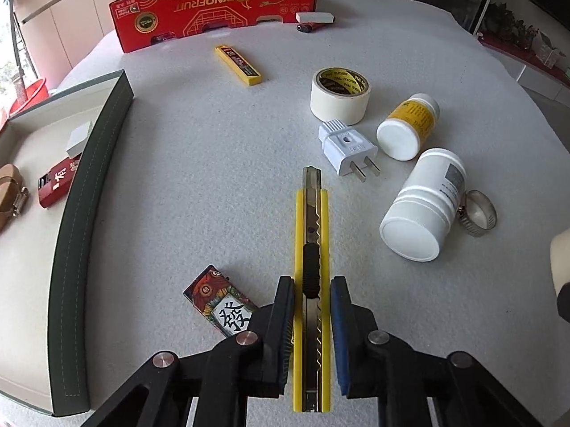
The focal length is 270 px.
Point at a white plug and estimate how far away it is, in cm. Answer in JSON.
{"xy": [348, 150], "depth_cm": 18.3}
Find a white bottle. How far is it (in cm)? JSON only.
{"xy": [402, 134], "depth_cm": 18.8}
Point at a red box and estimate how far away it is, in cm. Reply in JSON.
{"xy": [167, 6], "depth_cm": 24.5}
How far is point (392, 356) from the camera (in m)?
0.069
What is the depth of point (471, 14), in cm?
104.9
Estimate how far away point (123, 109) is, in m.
0.204
